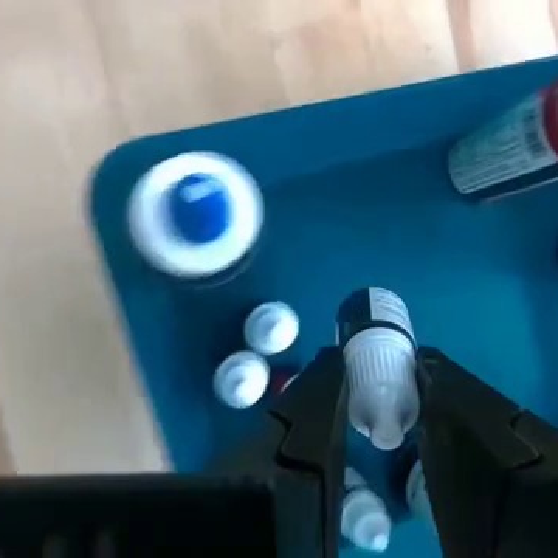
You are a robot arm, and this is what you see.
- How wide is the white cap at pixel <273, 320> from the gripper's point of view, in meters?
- About 0.018 meters.
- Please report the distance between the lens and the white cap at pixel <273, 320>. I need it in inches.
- Somewhere near 6.7 inches.
